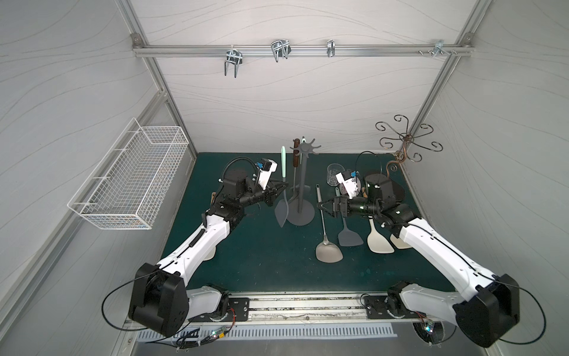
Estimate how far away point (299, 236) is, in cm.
92.1
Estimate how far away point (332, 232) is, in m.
0.933
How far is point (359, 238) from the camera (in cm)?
89.2
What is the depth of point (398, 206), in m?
0.599
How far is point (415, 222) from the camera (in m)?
0.538
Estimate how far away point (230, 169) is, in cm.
58.9
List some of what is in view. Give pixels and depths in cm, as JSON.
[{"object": "cream spatula wooden handle", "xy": [377, 243], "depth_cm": 88.3}, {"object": "steel turner metal handle", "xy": [325, 249], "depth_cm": 88.5}, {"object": "grey turner mint handle", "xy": [347, 238], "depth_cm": 89.9}, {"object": "dark brown handled utensil", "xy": [296, 141], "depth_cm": 70.8}, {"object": "grey utensil rack stand", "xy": [295, 208], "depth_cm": 99.4}, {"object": "bronze scroll hook stand", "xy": [409, 138], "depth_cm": 85.3}]
